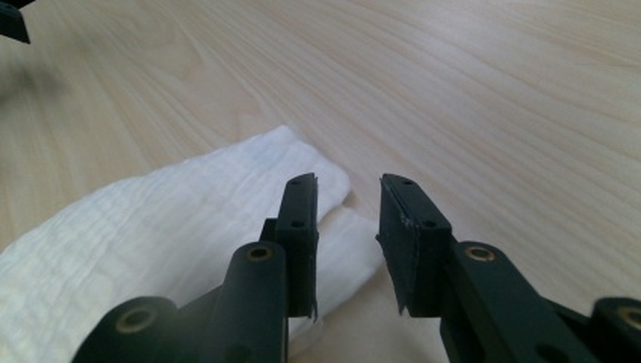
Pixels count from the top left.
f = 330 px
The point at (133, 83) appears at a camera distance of 24 cm.
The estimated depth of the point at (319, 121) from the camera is 18 cm.
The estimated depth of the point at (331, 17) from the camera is 23 cm.
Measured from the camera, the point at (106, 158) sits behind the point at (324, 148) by 3 cm.
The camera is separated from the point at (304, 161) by 16 cm.
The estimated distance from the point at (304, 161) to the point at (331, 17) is 13 cm.
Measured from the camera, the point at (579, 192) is 13 cm away.
